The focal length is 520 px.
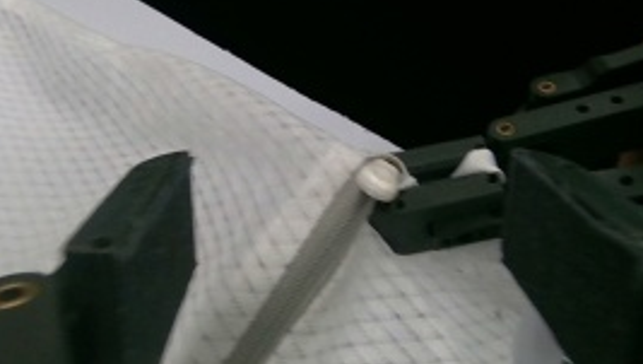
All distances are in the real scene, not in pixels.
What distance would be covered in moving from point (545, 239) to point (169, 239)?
0.06m

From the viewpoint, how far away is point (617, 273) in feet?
0.23

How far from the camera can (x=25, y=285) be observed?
66mm

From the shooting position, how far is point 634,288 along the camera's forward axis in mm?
68

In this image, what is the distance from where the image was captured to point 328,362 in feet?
0.60

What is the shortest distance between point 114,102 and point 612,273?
22.8 centimetres

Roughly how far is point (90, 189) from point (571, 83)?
7.07 inches

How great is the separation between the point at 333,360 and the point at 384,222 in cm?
5.6

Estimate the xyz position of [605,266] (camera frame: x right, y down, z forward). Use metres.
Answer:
(0.038, 0.011, 0.073)

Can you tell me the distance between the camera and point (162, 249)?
0.276ft

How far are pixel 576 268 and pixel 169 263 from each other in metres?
0.06

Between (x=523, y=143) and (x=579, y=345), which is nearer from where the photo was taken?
(x=579, y=345)

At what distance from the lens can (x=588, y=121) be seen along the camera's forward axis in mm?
161

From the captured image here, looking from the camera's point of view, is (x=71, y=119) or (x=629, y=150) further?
(x=71, y=119)

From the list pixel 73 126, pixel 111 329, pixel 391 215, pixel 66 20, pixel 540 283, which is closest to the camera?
pixel 111 329

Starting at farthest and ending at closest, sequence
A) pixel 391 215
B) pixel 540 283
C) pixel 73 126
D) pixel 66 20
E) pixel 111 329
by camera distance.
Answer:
pixel 66 20, pixel 73 126, pixel 391 215, pixel 540 283, pixel 111 329

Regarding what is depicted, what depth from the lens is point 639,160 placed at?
0.555 feet

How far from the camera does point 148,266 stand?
7.8 cm

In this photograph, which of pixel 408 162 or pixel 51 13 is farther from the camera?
pixel 51 13

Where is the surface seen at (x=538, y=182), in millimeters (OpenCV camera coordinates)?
(36, 0, 89)

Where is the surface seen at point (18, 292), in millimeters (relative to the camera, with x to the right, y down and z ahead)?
(-39, 14, 66)

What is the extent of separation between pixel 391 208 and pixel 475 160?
0.03m

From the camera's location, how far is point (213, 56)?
0.30 metres
